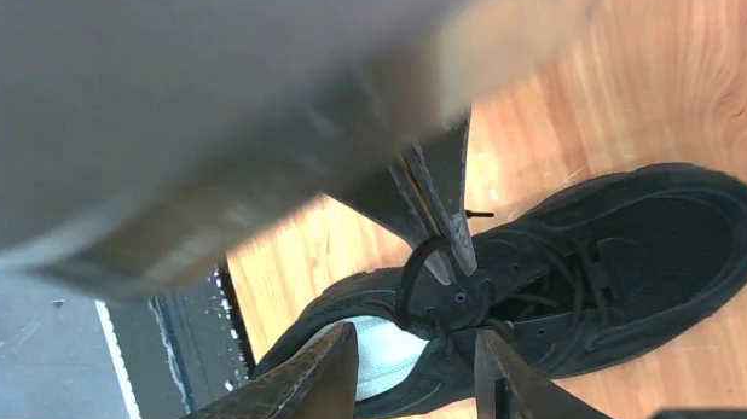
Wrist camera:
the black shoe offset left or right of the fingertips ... Right by 10 cm.
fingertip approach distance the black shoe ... 8 cm.
